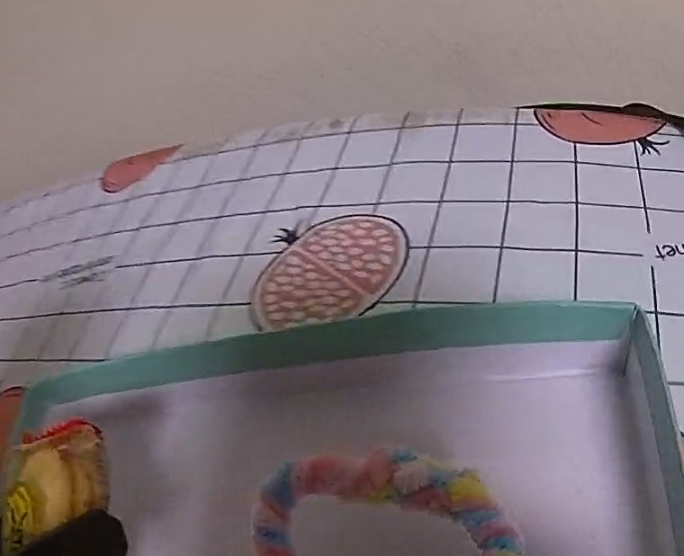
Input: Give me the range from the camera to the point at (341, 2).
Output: 0.308 m
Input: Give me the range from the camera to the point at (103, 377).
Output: 0.196 m
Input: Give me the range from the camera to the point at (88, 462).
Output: 0.146 m
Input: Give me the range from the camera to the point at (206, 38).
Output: 0.343 m
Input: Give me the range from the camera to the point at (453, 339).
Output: 0.165 m
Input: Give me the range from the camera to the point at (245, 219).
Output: 0.277 m
